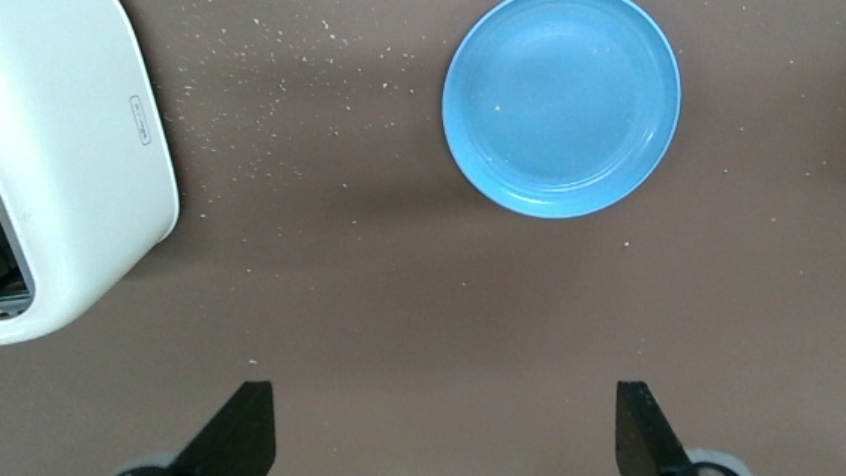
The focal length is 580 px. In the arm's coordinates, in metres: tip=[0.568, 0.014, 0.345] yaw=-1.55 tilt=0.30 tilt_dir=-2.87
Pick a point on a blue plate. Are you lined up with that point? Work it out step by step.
Blue plate: pixel (563, 92)
Where the gripper would land: (439, 102)
Error right in the picture ≈ 0.106 m
Error up in the picture ≈ 0.000 m
Picture right, in the arm's axes = (cos(yaw), sin(yaw)) = (cos(-1.55), sin(-1.55)) = (0.021, -1.000)
Picture up, in the arm's axes = (-sin(yaw), cos(yaw)) = (1.000, 0.021)
Move = error right × picture right + error up × picture up = 0.106 × (0.021, -1.000) + 0.000 × (1.000, 0.021) = (0.002, -0.106) m
New position = tip + move = (0.568, 0.014) + (0.002, -0.106) = (0.570, -0.092) m
Length of the move = √(0.002² + (-0.106)²) = 0.106 m
Lined up (within 0.02 m)? 0.106 ≥ 0.02, so no
